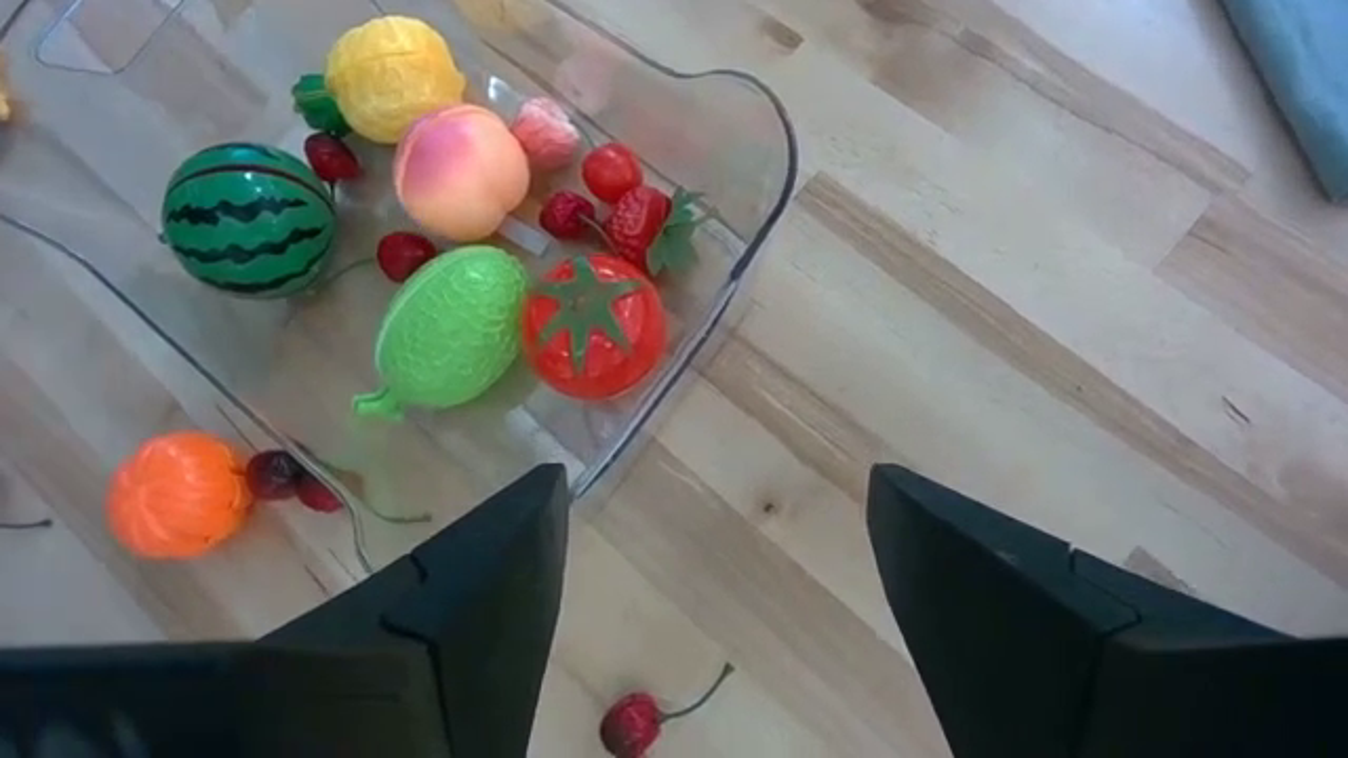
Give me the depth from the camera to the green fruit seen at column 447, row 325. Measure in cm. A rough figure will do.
The camera is 25 centimetres from the green fruit seen at column 447, row 325.
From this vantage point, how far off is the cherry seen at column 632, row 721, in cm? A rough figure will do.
25 centimetres.
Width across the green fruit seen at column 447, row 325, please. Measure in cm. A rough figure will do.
The green fruit seen at column 447, row 325: about 5 centimetres.
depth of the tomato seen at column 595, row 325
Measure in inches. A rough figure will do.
Its depth is about 9 inches.
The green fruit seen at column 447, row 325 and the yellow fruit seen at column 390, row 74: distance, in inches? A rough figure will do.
That's roughly 4 inches.
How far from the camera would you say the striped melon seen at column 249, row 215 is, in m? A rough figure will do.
It's 0.26 metres away.
